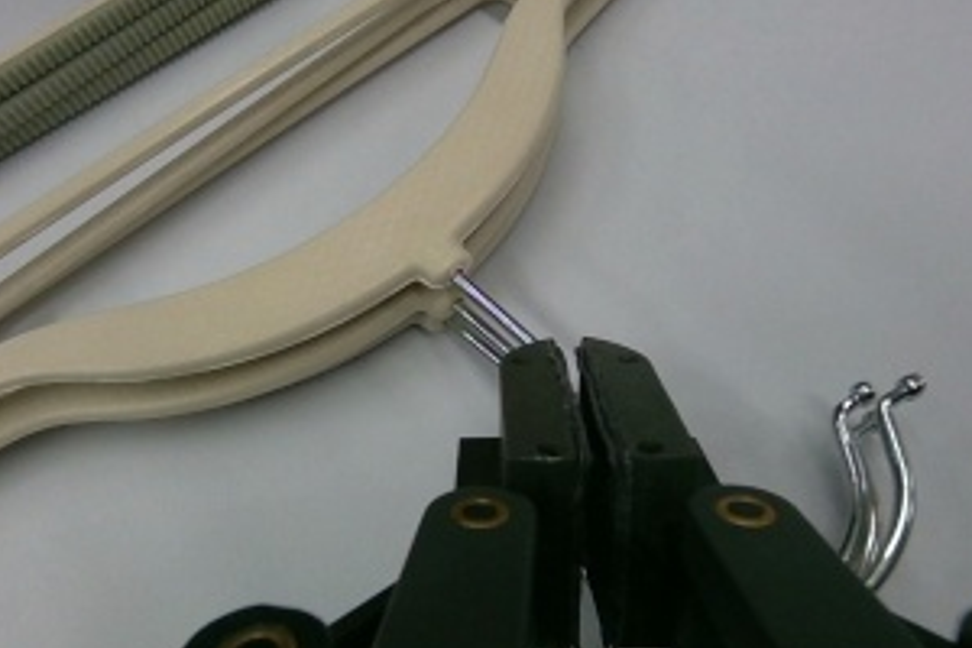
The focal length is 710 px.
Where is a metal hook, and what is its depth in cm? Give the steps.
Position in the image: (873, 542)
Endpoints: (848, 477), (916, 482)
Apparent size = √((916 - 848)² + (482 - 477)²) = 68 px
Actual size ≈ 1.0 cm
Distance = focal length × actual size / apparent size = 710 × 1.0 / 68 = 10.4 cm
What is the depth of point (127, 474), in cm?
12.5
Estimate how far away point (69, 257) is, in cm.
14.8
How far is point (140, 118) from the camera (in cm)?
17.3
